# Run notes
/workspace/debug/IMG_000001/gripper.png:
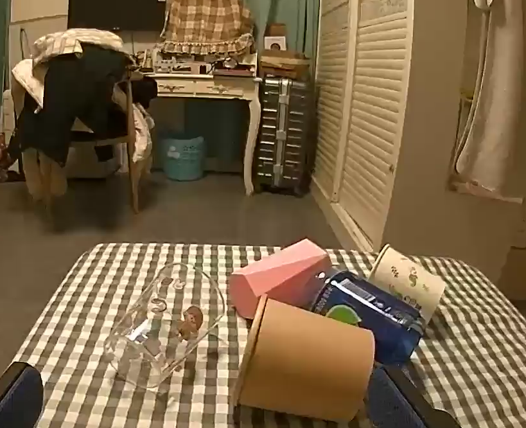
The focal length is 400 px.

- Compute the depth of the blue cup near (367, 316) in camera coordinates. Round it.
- It's about 0.3 m away.
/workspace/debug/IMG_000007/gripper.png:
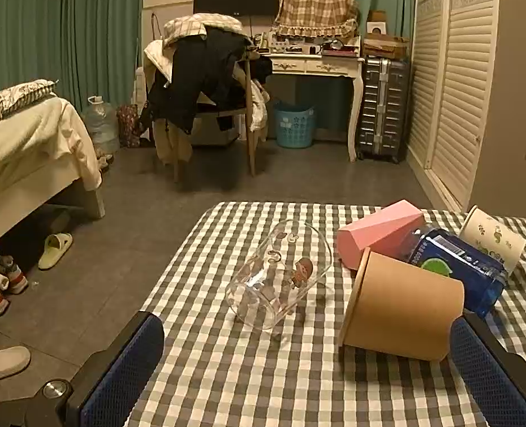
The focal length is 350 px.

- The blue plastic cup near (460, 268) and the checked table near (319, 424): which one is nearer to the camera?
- The checked table, by the look of it.
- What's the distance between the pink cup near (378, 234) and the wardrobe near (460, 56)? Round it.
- Roughly 1.5 m.
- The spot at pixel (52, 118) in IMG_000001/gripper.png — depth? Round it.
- It's about 1.4 m away.
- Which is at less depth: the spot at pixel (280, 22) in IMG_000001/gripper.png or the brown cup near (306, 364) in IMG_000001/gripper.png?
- Looks like the brown cup near (306, 364) in IMG_000001/gripper.png.
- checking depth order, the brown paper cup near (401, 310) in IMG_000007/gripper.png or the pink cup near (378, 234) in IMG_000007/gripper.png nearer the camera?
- The brown paper cup.
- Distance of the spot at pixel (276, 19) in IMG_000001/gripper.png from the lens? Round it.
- About 2.5 m from the camera.
